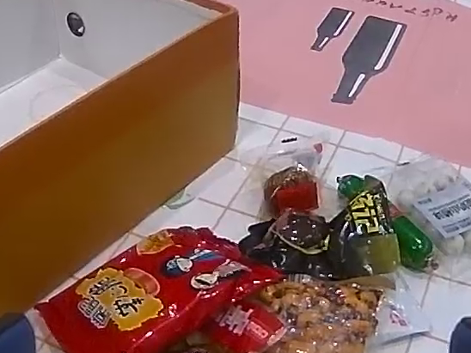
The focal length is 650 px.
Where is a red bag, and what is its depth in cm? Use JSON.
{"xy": [132, 308], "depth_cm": 33.7}
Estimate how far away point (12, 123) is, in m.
0.510
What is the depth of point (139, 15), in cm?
48.6
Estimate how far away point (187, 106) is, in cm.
42.2
